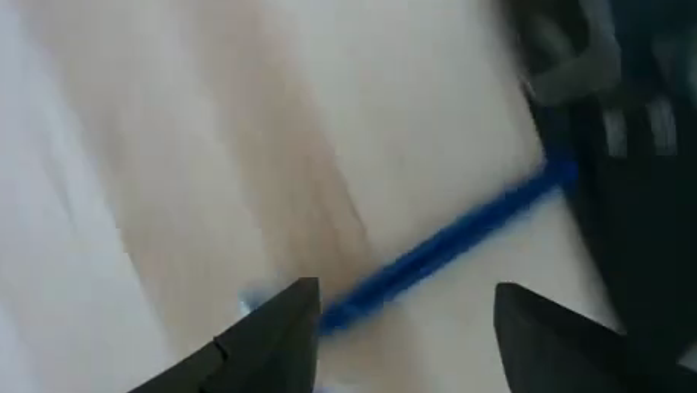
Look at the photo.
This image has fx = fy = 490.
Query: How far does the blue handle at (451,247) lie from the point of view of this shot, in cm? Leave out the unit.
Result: 16.0
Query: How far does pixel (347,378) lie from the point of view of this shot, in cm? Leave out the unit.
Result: 16.4
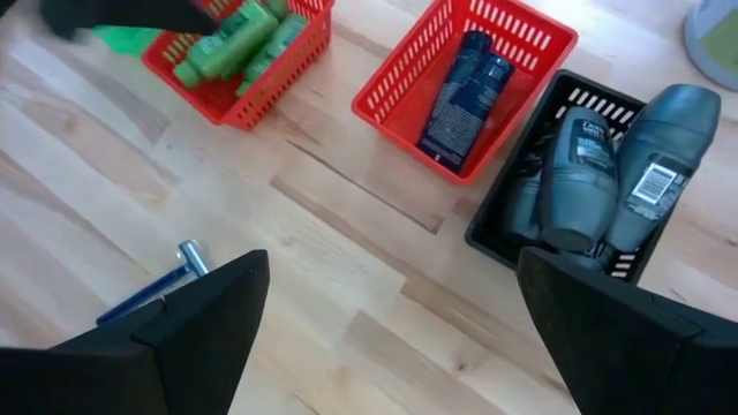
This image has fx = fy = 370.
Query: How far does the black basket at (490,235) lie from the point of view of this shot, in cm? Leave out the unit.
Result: 30.1
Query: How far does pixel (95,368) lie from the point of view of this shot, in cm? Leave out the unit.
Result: 4.6
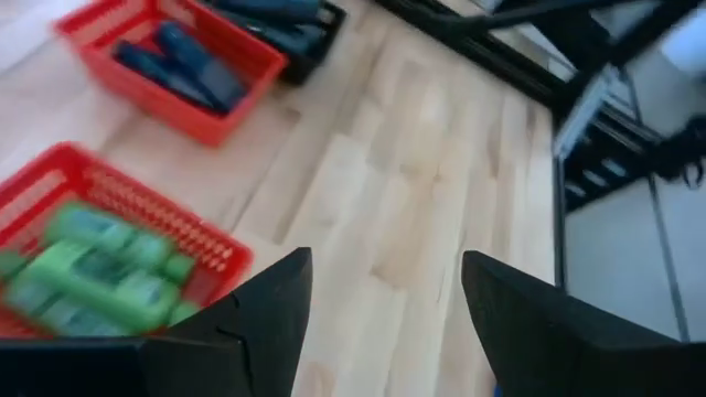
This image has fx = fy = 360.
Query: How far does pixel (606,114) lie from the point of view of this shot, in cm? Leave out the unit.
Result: 60.5
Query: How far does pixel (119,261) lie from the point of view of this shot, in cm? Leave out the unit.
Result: 22.9
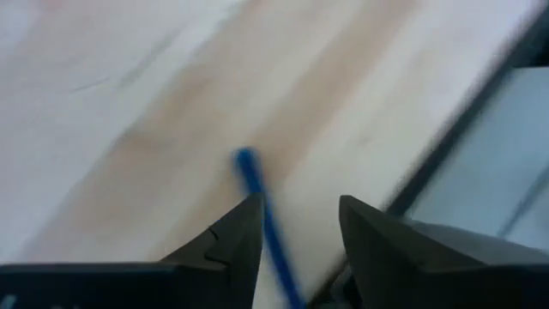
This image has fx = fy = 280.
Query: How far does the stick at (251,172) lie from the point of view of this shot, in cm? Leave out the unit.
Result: 13.4
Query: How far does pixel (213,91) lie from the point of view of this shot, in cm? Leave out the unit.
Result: 12.8
